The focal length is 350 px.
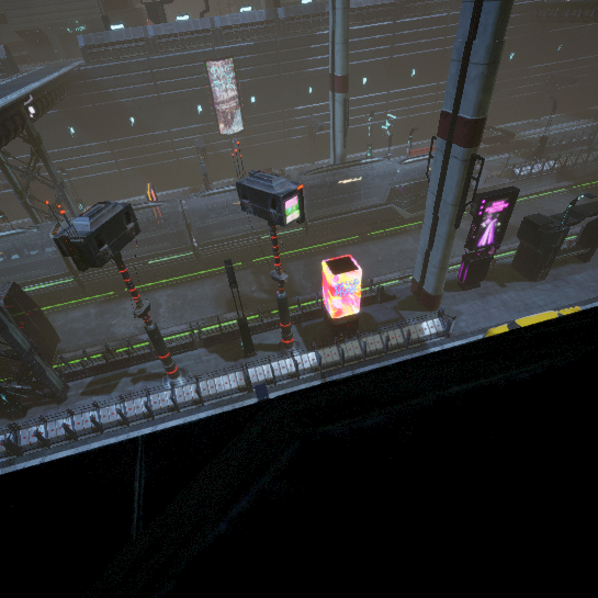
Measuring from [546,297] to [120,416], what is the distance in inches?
942

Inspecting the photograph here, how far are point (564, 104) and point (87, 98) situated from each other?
5605 centimetres

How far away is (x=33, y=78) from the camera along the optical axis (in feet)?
83.1

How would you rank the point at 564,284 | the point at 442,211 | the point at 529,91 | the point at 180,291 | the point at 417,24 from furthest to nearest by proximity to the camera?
the point at 529,91 > the point at 417,24 > the point at 180,291 > the point at 564,284 > the point at 442,211

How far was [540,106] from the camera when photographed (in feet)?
151

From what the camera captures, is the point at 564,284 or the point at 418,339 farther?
the point at 564,284

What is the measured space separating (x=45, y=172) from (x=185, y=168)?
44.9 ft

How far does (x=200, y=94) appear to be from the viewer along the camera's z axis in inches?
1358

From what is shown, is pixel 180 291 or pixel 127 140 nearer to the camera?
pixel 180 291

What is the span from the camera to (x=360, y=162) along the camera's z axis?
2602 centimetres

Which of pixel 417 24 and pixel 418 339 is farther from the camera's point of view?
pixel 417 24

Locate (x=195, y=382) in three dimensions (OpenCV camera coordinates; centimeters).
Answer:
(-514, 416, 1709)

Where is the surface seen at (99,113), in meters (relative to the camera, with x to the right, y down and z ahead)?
(-18.92, -17.49, 32.89)

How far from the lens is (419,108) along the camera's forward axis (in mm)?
41827

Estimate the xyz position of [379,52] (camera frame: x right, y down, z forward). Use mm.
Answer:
(8097, -25162, 37090)

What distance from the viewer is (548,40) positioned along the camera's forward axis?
137ft

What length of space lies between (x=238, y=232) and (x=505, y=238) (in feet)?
68.1

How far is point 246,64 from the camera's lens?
1346 inches

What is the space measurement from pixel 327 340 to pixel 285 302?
13.5ft

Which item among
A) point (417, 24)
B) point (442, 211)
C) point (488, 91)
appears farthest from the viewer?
point (417, 24)

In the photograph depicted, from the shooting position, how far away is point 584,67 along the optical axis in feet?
148

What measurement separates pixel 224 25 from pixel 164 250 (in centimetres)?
2304

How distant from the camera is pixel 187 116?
35402mm
